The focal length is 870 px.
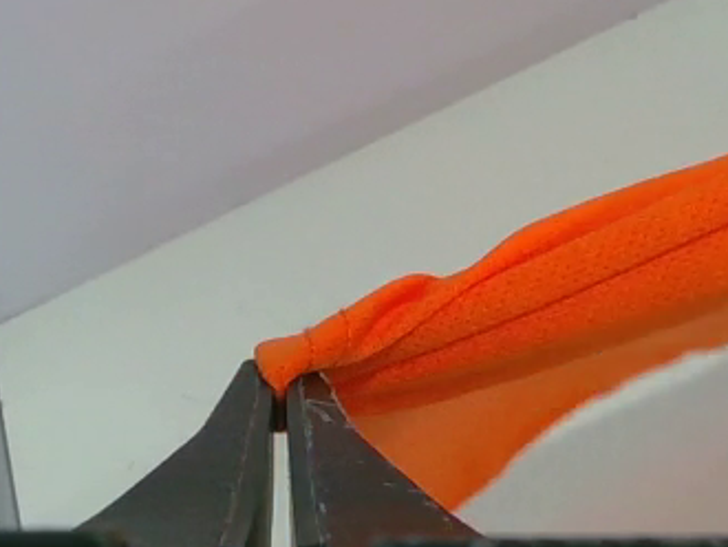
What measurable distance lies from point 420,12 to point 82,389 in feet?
1.463

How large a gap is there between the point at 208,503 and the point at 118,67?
64.6cm

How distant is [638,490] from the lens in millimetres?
609

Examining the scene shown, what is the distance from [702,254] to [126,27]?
576mm

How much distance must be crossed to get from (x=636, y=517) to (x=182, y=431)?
1.166ft

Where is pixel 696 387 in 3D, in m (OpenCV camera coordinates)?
(0.237, 0.082, 0.640)

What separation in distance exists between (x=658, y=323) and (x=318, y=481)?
0.353 feet

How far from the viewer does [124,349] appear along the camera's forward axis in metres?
0.773

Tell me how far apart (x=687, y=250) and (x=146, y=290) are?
691 mm

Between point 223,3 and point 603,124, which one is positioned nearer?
point 223,3

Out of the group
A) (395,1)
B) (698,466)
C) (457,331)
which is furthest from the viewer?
(395,1)

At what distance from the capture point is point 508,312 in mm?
164

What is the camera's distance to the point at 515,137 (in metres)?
0.805

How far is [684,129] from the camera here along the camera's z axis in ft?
2.522

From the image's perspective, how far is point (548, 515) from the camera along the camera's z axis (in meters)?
0.613

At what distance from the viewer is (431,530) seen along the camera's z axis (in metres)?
0.080

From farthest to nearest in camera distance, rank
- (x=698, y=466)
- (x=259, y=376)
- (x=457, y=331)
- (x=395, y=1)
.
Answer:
(x=395, y=1) > (x=698, y=466) > (x=457, y=331) > (x=259, y=376)

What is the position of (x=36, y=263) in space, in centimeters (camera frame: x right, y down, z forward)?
(-30.9, -0.9, 79.2)

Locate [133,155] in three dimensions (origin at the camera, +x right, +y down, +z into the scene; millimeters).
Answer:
(-203, -103, 746)

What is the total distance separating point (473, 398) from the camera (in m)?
0.175

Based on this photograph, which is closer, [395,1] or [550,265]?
[550,265]

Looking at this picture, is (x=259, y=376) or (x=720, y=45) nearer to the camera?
(x=259, y=376)

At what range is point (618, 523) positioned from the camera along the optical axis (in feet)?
1.967
